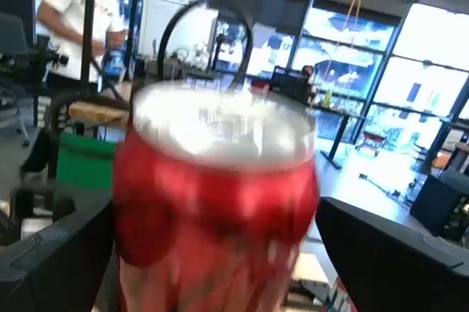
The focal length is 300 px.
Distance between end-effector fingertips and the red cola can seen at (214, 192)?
About 3.1 cm.

